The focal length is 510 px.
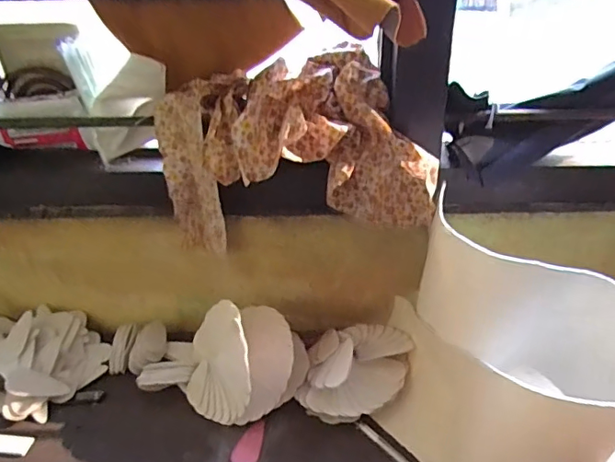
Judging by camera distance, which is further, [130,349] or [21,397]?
[130,349]

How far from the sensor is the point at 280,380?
59.1 cm

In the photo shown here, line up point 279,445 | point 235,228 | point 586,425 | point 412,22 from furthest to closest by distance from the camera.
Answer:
point 235,228 > point 279,445 > point 412,22 > point 586,425

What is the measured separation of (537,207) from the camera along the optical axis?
0.654m

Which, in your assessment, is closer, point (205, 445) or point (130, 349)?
point (205, 445)

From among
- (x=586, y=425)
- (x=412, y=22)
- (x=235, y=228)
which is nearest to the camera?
(x=586, y=425)

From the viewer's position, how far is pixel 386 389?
0.600 metres

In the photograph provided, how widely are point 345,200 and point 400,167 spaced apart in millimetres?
77

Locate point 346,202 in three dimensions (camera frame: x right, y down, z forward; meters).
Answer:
(0.048, -0.034, 0.633)

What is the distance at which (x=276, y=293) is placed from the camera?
0.706 metres

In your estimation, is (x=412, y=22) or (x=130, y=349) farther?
(x=130, y=349)

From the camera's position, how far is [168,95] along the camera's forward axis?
59.5 cm

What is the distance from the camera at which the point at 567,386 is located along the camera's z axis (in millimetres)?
526

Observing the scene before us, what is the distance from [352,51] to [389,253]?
25.2 cm

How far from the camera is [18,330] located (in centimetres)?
67.2

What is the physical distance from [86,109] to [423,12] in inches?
15.92

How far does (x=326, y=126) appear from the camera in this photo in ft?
1.780

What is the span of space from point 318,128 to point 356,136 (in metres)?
0.064

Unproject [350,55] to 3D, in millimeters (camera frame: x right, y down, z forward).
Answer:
(50, -200, 591)

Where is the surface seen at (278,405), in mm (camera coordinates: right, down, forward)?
(-34, 203, 592)

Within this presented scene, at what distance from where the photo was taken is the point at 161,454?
0.577 m

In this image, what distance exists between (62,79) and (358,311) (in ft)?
1.554

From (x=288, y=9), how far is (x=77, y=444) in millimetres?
551
